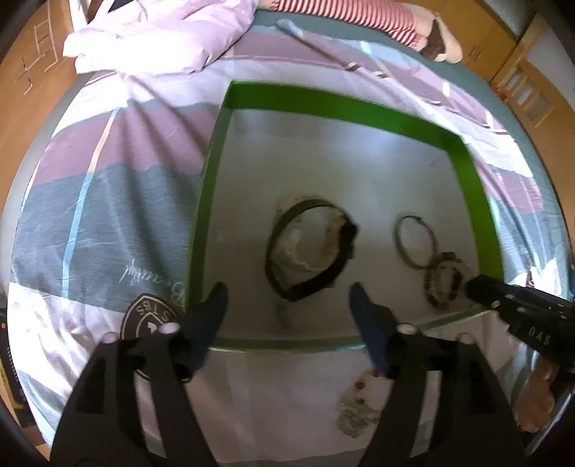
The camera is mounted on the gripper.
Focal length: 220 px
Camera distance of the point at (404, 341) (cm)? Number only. 6.7
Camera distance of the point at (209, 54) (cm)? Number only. 25.2
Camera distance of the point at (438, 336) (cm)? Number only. 18.0
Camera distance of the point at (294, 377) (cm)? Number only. 15.3
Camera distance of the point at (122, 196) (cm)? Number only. 18.1
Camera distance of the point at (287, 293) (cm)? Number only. 15.2
